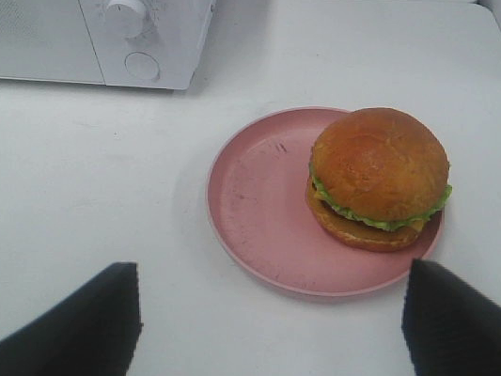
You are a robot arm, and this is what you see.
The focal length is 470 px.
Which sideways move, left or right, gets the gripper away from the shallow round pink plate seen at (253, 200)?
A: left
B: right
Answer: B
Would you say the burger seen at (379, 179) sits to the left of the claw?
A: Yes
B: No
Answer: B
